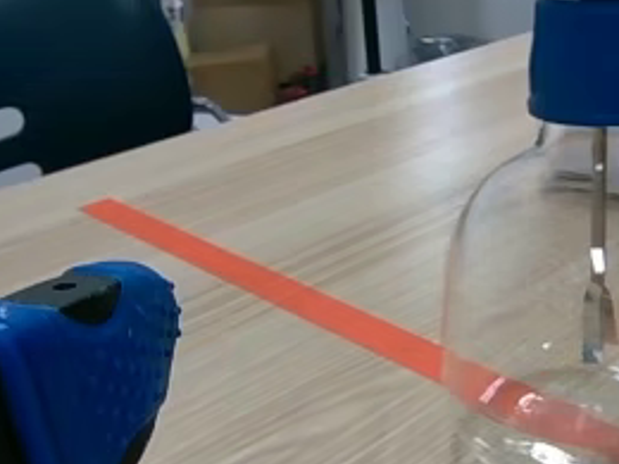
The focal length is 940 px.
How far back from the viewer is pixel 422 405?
0.32m

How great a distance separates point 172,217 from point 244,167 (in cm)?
7.7

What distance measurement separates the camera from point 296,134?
0.62m

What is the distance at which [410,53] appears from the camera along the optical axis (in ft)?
8.59

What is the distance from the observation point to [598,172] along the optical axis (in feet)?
0.79

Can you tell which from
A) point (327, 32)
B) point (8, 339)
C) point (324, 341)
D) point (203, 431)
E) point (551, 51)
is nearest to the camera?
point (8, 339)

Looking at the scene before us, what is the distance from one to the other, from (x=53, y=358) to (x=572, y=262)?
17.0 centimetres

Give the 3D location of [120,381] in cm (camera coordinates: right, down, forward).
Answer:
(-2.1, 1.7, 10.9)

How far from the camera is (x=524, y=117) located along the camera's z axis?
0.62 m

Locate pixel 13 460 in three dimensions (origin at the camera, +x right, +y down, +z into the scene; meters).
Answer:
(-0.028, 0.022, 0.093)

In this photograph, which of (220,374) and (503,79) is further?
(503,79)

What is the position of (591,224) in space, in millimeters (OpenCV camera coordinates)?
(74, -2, 239)

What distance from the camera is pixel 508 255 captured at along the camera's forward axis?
25.0cm

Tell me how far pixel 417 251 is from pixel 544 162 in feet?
0.63

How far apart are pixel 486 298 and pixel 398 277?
0.538 feet

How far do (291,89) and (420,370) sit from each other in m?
2.12

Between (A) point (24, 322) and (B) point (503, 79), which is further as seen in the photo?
(B) point (503, 79)

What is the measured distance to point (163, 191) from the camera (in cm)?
54.3

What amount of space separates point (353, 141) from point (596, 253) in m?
0.37

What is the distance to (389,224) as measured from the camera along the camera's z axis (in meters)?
0.47

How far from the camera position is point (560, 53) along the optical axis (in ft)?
0.79

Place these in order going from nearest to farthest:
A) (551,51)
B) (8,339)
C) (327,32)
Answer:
(8,339) < (551,51) < (327,32)

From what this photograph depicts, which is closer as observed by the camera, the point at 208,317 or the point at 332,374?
the point at 332,374
